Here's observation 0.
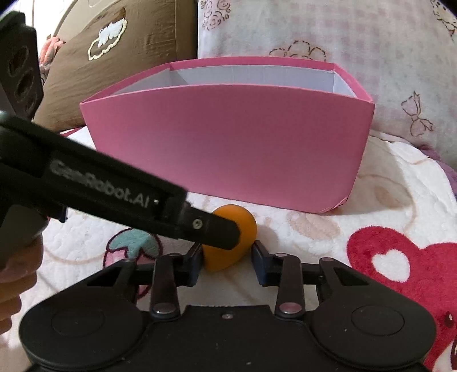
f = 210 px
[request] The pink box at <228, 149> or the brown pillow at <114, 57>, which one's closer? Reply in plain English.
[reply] The pink box, I think.
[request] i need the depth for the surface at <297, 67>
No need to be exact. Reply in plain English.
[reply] Its depth is about 0.26 m.
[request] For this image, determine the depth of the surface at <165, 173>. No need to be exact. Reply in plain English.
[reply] Looks like 0.21 m.
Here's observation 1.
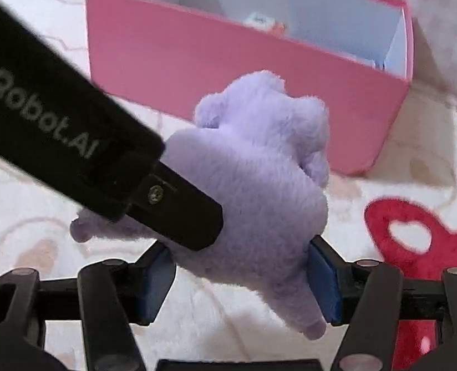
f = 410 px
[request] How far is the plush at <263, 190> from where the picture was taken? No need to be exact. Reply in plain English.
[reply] Depth: 0.13 m.
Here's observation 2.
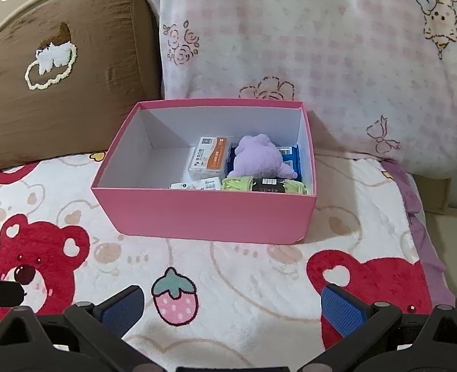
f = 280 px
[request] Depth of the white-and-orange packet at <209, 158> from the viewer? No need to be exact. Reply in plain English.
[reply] Roughly 0.47 m.
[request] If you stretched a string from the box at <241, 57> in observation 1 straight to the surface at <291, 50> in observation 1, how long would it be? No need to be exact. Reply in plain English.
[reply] Somewhere around 0.04 m.
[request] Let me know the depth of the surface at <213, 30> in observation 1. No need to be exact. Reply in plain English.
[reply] Looks like 0.30 m.
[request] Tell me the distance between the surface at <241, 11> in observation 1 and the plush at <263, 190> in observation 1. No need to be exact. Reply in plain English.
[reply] Roughly 0.42 m in a straight line.
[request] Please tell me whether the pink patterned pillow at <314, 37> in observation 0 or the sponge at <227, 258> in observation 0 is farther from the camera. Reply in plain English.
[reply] It's the pink patterned pillow.
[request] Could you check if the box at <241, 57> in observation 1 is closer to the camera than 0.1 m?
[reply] No
